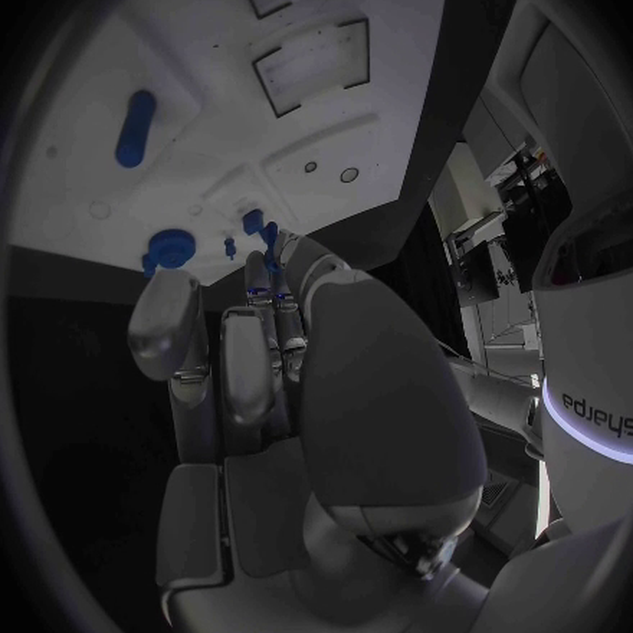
**Question:** Can you measure the surface at (404, 282) to the surface at (194, 207)?
(1) 33 centimetres
(2) 85 centimetres
(3) 53 centimetres
(4) 137 centimetres
**Answer:** 4

**Question:** Can you measure the surface at (383, 150) to the surface at (341, 225)?
(1) 3 centimetres
(2) 7 centimetres
(3) 2 centimetres
(4) 15 centimetres
**Answer:** 4

**Question:** Can you measure the surface at (474, 170) to the surface at (443, 228)?
(1) 45 centimetres
(2) 86 centimetres
**Answer:** 1

**Question:** How far away does the surface at (328, 120) sit from the point where this was shot?
(1) 13 centimetres
(2) 6 centimetres
(3) 3 centimetres
(4) 27 centimetres
**Answer:** 1

